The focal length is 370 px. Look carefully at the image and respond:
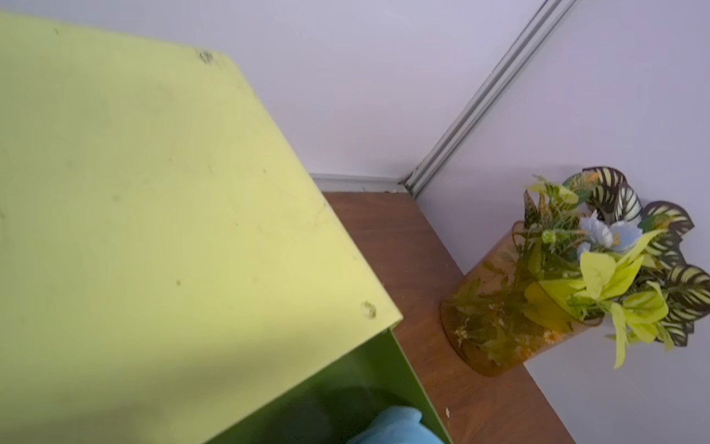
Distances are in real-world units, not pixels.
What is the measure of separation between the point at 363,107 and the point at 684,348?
54.5cm

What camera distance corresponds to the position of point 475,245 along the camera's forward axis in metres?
0.698

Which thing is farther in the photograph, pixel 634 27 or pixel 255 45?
pixel 634 27

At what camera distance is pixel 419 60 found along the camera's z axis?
55.8cm

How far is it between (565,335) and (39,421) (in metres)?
0.512

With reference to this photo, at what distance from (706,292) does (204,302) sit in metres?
0.521

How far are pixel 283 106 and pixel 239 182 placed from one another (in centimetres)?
35.3

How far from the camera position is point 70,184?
13.5 cm

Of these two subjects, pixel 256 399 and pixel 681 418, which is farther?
pixel 681 418

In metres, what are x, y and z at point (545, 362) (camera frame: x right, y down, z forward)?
(0.322, 0.223, 0.600)

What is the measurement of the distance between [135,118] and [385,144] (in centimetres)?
53.6

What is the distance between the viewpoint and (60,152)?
5.52 inches

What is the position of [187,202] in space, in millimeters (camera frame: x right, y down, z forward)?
(-69, -7, 157)

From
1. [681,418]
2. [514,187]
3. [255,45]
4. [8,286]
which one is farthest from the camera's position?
[514,187]

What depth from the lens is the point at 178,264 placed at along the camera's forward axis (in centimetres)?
13.9

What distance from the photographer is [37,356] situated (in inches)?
4.04

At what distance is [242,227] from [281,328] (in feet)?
0.150

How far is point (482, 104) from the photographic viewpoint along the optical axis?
2.201 feet

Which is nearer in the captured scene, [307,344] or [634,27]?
[307,344]

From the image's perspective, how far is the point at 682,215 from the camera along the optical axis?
465 millimetres

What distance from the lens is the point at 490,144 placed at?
0.671 meters

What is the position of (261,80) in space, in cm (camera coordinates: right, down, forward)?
(-11.1, -15.7, 46.3)

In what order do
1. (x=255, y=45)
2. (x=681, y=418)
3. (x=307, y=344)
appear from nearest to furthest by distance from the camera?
(x=307, y=344) → (x=255, y=45) → (x=681, y=418)
